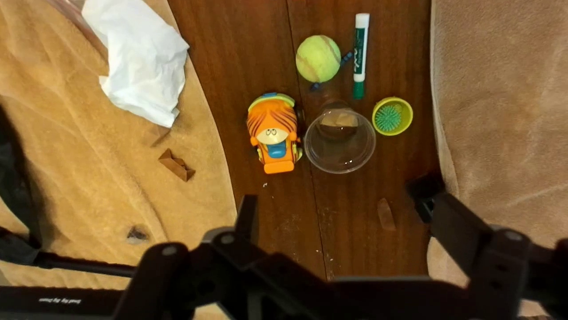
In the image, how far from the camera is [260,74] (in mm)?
507

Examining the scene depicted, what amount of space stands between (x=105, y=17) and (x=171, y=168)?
0.257 meters

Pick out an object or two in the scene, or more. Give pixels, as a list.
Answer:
- clear cup [339, 146]

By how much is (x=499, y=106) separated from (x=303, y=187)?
1.118 ft

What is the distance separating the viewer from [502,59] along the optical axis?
46.4 centimetres

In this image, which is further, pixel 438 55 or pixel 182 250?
pixel 438 55

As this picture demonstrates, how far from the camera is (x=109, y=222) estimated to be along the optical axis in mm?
678

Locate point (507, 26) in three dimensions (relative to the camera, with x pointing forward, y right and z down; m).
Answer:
(0.444, 0.302, -0.185)

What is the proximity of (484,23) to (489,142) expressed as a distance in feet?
0.610

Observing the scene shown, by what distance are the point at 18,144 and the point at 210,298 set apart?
64.1 cm

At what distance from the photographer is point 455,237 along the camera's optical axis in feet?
0.463

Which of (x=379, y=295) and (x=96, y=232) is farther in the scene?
(x=96, y=232)

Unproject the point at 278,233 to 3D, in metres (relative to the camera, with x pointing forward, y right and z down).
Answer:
(0.666, -0.014, 0.145)

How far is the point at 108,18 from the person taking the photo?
1.389ft

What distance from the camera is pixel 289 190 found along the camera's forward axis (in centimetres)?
61.3

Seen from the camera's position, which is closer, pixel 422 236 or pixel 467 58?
pixel 467 58

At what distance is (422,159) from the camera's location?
560mm

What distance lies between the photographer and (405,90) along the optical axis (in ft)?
1.650
